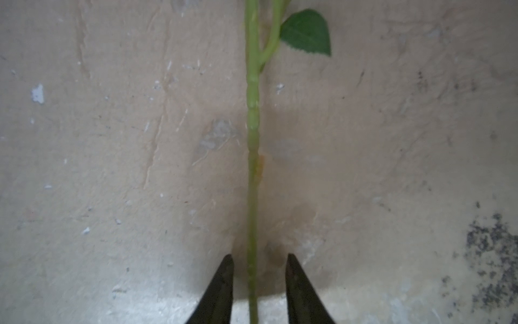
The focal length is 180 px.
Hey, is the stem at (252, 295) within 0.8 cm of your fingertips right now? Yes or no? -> no
